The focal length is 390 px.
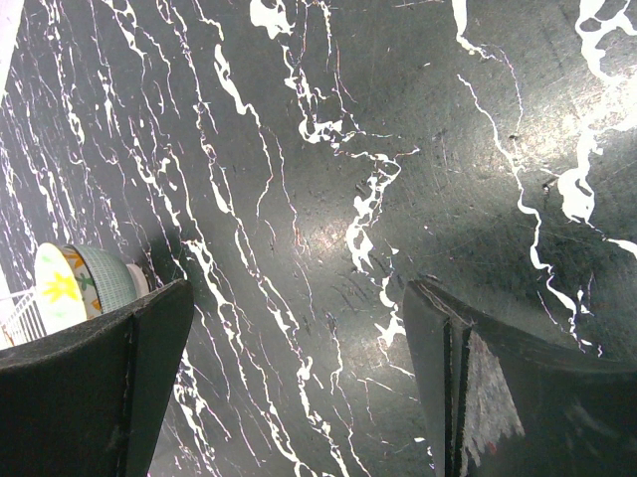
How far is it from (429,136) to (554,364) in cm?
13.5

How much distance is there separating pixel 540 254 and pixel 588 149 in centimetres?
4.4

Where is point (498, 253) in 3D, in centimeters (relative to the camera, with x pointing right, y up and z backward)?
(7.9, -0.5, -17.3)

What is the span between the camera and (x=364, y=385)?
9.32 inches

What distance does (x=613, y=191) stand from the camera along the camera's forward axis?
5.60 inches

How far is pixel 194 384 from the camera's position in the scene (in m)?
0.372

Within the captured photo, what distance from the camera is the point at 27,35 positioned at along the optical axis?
47.4 centimetres

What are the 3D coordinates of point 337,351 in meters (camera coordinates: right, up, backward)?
(0.012, -0.068, -0.245)

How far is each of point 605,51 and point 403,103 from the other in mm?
79

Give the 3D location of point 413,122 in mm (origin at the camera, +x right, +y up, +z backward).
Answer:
(45, 57, -186)

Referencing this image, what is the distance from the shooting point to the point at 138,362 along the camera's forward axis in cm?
9.9

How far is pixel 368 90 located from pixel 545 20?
0.262ft

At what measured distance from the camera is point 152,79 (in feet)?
1.047

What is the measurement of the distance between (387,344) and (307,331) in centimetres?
6.1

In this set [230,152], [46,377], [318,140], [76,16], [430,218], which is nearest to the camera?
[46,377]

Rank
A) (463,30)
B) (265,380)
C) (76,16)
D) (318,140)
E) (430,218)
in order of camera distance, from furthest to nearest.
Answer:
(76,16) > (265,380) > (318,140) > (430,218) > (463,30)

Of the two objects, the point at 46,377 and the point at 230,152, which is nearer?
the point at 46,377

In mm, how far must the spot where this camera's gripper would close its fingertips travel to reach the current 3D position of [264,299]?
138

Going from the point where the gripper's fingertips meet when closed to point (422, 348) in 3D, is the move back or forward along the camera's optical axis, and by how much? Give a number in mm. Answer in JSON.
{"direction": "back", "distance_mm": 22}

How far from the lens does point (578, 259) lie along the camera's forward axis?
0.503ft

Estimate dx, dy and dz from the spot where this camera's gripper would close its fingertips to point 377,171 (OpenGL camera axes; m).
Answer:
(0.038, 0.053, -0.054)

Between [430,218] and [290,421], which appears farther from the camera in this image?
[290,421]

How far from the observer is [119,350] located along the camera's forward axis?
8.9cm

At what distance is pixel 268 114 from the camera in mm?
245

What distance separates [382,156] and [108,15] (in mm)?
307

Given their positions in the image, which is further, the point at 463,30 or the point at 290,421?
the point at 290,421

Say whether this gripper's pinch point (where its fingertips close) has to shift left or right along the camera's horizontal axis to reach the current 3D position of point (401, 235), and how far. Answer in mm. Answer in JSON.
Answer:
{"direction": "right", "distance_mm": 50}
